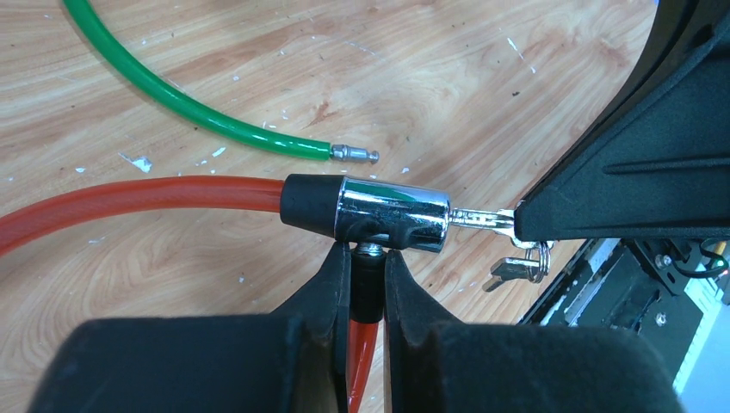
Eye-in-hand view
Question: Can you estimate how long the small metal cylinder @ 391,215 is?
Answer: 3.8 cm

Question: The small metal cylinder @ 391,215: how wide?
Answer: 2.2 cm

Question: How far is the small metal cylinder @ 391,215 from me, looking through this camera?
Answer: 12.8 cm

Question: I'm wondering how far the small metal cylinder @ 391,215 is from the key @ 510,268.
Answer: 5.7 cm

